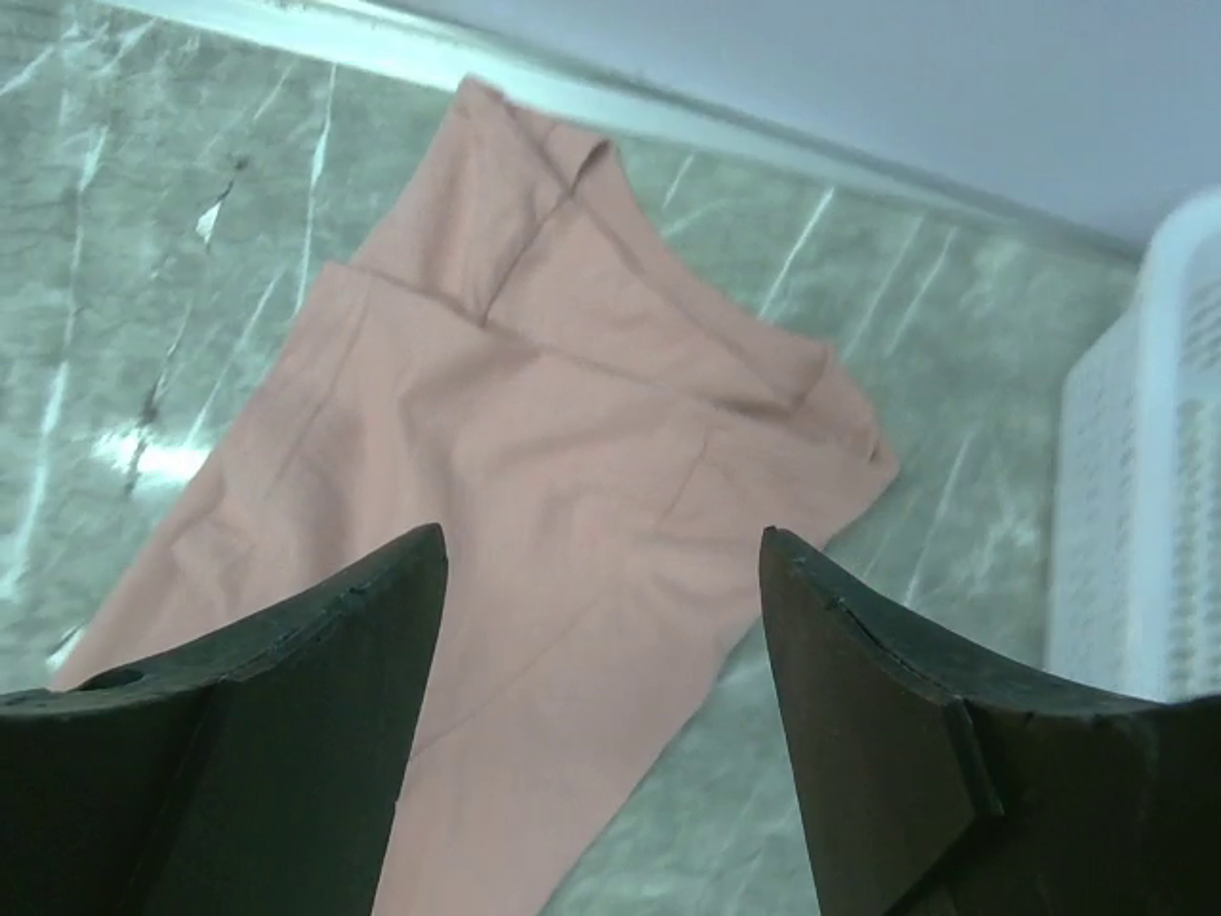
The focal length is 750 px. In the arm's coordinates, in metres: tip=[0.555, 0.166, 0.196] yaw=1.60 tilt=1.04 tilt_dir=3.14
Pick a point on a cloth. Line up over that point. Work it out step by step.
Cloth: at (516, 373)
Spot straight below the gripper: (592, 562)
Offset right in the image ~ -0.036 m
Offset up in the image ~ 0.083 m
Image right, in the arm's axes = (cos(yaw), sin(yaw)) = (cos(1.60), sin(1.60)) = (-0.029, 1.000)
Image up, in the arm's axes = (-sin(yaw), cos(yaw)) = (-1.000, -0.029)
Move = offset right * image right + offset up * image up = -0.036 * (-0.029, 1.000) + 0.083 * (-1.000, -0.029) = (-0.082, -0.038) m
Target = tip + move = (0.555, 0.166) + (-0.082, -0.038) = (0.473, 0.128) m
Distance to move = sqrt((-0.082)**2 + (-0.038)**2) = 0.090 m
Lined up to begin with (within 0.02 m)? 0.090 >= 0.02, so no
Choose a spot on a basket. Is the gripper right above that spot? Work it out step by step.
Basket: at (1134, 628)
Spot straight below the gripper: (592, 562)
Offset right in the image ~ 0.169 m
Offset up in the image ~ -0.022 m
Image right, in the arm's axes = (cos(yaw), sin(yaw)) = (cos(1.60), sin(1.60)) = (-0.029, 1.000)
Image up, in the arm's axes = (-sin(yaw), cos(yaw)) = (-1.000, -0.029)
Move = offset right * image right + offset up * image up = 0.169 * (-0.029, 1.000) + (-0.022) * (-1.000, -0.029) = (0.017, 0.170) m
Target = tip + move = (0.555, 0.166) + (0.017, 0.170) = (0.572, 0.336) m
Distance to move = sqrt(0.017**2 + 0.170**2) = 0.171 m
Lined up (within 0.02 m)? 0.171 >= 0.02, so no
